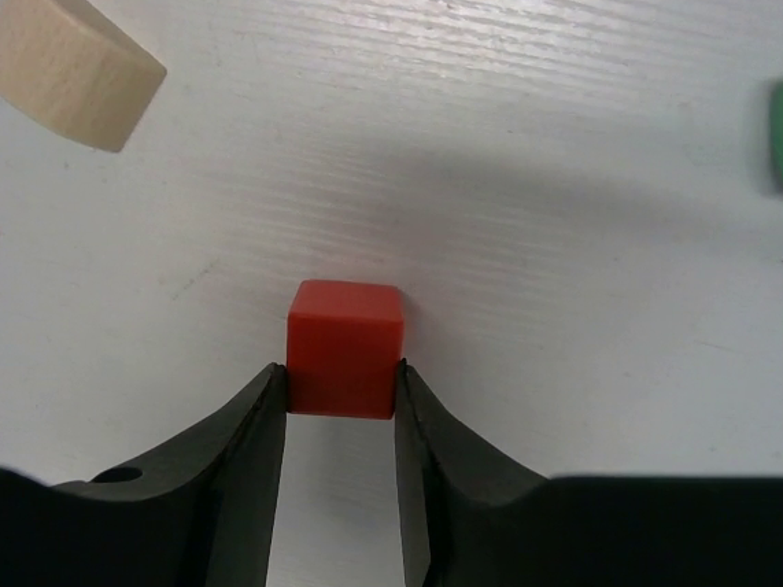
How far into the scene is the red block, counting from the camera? 13.7cm
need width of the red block 3.0cm
